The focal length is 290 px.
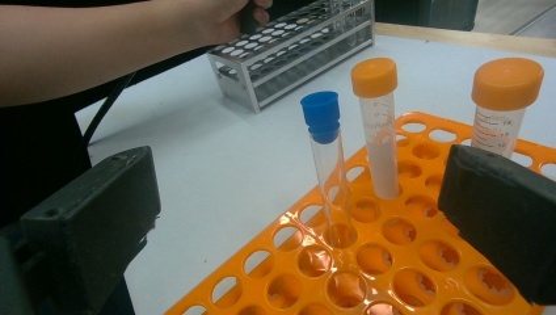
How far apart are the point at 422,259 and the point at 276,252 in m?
0.078

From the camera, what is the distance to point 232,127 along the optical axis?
0.374 meters

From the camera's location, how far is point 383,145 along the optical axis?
0.499ft

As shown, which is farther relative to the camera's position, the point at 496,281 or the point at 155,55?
the point at 155,55

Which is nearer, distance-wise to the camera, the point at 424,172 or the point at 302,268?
the point at 302,268

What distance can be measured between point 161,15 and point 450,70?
0.357 metres

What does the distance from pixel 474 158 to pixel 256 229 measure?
191 mm

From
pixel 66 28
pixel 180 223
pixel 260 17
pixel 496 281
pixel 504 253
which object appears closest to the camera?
pixel 504 253

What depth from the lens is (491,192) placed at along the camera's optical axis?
0.070 metres

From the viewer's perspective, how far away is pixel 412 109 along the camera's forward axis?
0.316 m

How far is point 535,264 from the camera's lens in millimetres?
62

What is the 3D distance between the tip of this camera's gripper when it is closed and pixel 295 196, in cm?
15.0

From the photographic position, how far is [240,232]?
243mm

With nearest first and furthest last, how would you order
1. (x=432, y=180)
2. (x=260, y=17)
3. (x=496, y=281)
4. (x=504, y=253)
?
(x=504, y=253) → (x=496, y=281) → (x=432, y=180) → (x=260, y=17)

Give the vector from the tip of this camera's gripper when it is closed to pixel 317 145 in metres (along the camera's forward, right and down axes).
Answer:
(0.019, 0.010, -0.012)

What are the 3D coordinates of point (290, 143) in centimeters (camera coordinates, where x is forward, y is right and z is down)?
(32.0, 1.4, -1.5)

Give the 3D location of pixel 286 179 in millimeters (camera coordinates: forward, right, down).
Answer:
(280, 9, 21)

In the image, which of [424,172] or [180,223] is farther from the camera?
[180,223]

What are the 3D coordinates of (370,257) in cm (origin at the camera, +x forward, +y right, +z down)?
(15.6, 5.1, 5.5)

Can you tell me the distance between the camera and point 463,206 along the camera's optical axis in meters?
0.079

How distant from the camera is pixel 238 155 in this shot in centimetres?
32.6

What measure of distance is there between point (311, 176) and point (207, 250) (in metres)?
0.114

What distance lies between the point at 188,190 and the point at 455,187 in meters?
0.264

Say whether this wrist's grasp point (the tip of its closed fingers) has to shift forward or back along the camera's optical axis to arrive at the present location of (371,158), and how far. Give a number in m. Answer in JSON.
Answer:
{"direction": "forward", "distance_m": 0.050}

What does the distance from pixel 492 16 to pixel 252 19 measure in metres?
2.518

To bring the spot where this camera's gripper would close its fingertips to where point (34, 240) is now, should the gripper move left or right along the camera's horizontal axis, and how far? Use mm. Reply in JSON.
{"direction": "left", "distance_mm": 55}

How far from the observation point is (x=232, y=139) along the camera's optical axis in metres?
0.353
